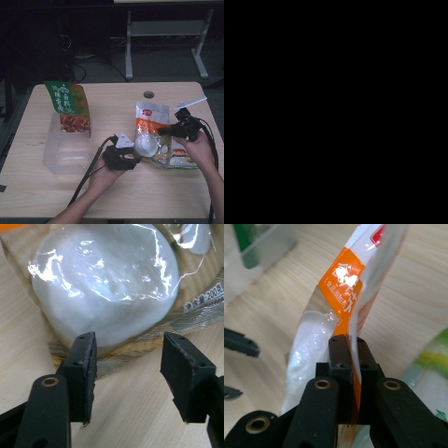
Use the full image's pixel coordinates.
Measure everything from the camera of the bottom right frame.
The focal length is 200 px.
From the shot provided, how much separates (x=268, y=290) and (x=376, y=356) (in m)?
0.19

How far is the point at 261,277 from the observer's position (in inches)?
12.36

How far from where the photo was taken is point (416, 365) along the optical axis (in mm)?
194

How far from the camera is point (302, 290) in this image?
0.921 feet

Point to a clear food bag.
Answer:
(346, 298)

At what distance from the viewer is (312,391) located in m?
0.07

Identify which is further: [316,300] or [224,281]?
[224,281]

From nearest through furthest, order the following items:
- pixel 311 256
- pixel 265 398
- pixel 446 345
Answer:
pixel 446 345
pixel 265 398
pixel 311 256

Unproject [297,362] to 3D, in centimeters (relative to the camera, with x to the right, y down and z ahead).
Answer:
(-3.0, 2.1, 15.5)

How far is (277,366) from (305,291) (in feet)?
0.36

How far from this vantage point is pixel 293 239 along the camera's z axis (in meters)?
0.32

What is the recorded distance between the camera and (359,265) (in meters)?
0.13

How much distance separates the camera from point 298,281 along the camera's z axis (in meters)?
0.29

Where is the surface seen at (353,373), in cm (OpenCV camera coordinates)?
(0.6, 1.4, 7.6)

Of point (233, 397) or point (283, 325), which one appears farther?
point (283, 325)

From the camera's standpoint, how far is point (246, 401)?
22.4 cm

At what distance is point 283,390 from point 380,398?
175mm

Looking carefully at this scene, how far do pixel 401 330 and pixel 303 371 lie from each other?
122 millimetres
